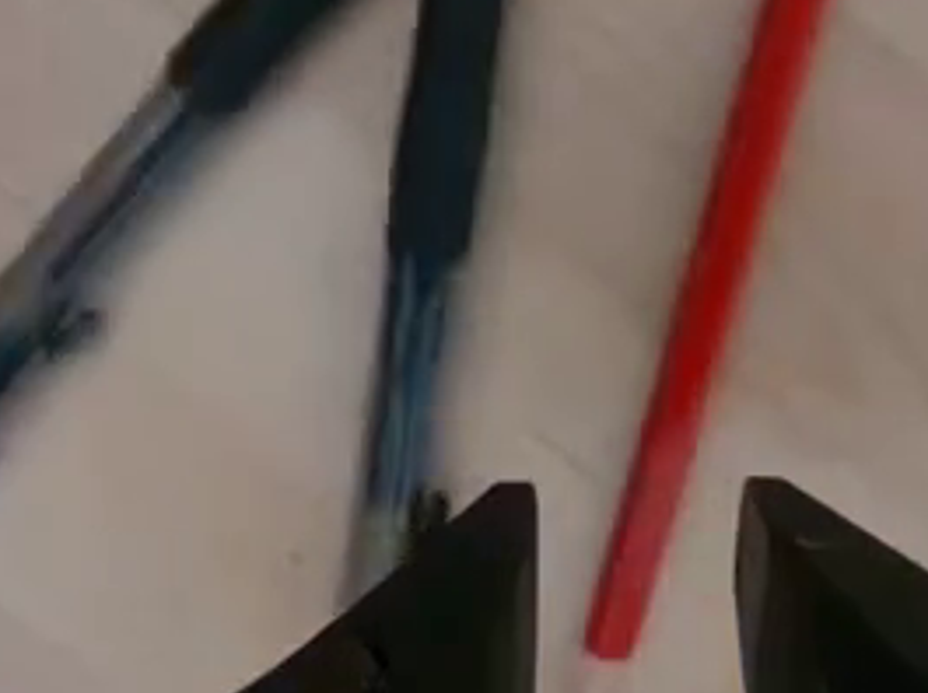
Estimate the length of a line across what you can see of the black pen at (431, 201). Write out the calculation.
Physical span ~ 1.2 cm
Opposite edges: (388, 196), (475, 206)
Apparent span = sqrt((475 - 388)**2 + (206 - 196)**2) = 88 px
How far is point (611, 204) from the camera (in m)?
0.148
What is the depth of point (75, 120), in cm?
15.9
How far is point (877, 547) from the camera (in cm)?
8.9
